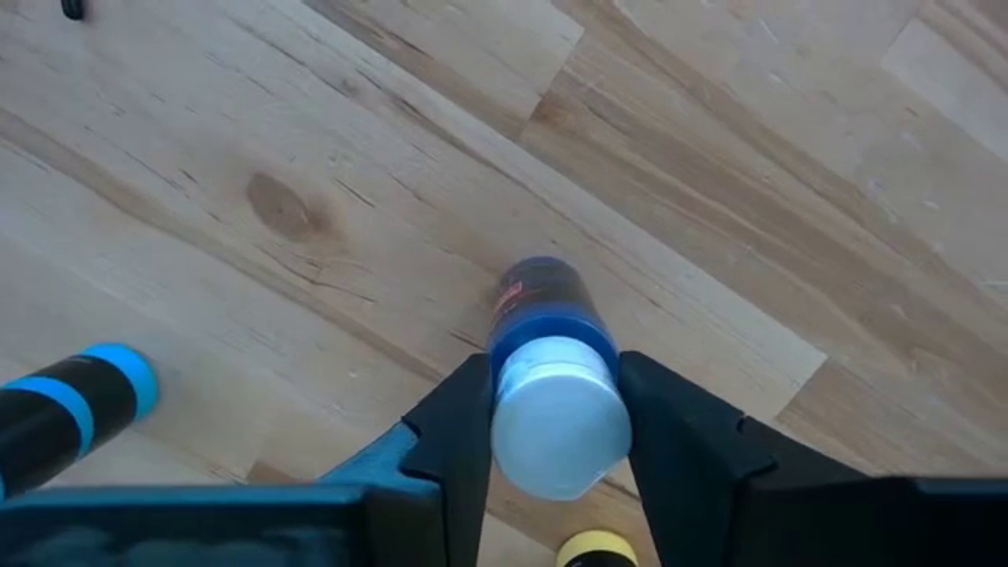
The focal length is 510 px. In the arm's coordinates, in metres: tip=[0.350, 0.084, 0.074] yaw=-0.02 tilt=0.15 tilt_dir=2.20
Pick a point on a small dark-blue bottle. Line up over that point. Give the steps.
Small dark-blue bottle: at (541, 300)
Going straight down, the gripper lands at: (563, 370)
Offset right in the picture ≈ -0.006 m
Offset up in the picture ≈ 0.009 m
Picture right, in the arm's axes = (cos(yaw), sin(yaw)) = (cos(-0.02), sin(-0.02)) = (1.000, -0.020)
Picture up, in the arm's axes = (-sin(yaw), cos(yaw)) = (0.020, 1.000)
Move = offset right · picture right + offset up · picture up = -0.006 · (1.000, -0.020) + 0.009 · (0.020, 1.000) = (-0.006, 0.009) m
New position = tip + move = (0.350, 0.084) + (-0.006, 0.009) = (0.344, 0.093) m
Length of the move = √((-0.006)² + 0.009²) = 0.011 m
Lined up already (within 0.02 m)? 0.011 < 0.02, so yes
